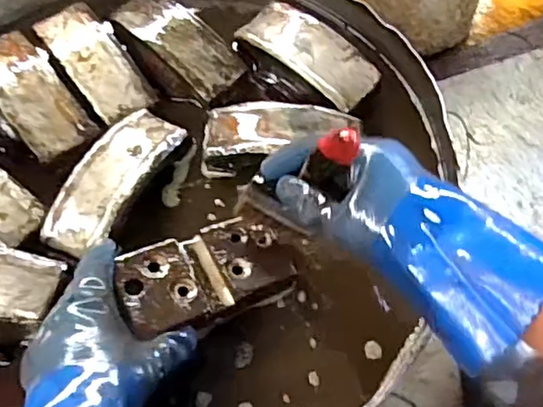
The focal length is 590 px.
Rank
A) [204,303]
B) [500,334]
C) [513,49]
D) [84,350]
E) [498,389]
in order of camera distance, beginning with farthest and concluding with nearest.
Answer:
[513,49]
[498,389]
[204,303]
[84,350]
[500,334]

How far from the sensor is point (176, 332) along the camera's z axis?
1.616 ft

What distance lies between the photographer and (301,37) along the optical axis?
1.981ft

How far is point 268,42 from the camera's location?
24.26 inches

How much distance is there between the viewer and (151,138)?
1.919ft

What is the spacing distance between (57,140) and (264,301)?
256mm

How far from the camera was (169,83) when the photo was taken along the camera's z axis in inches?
25.01

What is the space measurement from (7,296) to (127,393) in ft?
0.543

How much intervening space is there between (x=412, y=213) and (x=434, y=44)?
75.5cm

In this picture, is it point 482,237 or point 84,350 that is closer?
point 482,237

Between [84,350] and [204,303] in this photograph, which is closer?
[84,350]

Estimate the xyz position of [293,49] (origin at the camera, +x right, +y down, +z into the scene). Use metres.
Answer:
(0.025, -0.160, 0.604)

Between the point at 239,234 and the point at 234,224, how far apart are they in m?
0.010

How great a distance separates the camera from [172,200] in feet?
1.946

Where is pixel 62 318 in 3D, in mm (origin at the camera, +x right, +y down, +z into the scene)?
(-152, 84, 458)

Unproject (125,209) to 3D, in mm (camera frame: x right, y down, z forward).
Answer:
(-130, 4, 554)

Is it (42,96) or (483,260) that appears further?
(42,96)

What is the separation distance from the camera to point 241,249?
1.751 feet

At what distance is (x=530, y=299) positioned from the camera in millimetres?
326

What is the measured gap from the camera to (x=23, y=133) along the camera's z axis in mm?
592

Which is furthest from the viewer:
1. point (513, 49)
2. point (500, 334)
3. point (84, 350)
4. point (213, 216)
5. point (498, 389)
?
point (513, 49)

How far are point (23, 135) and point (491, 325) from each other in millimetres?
467

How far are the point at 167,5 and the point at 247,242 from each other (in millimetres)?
284
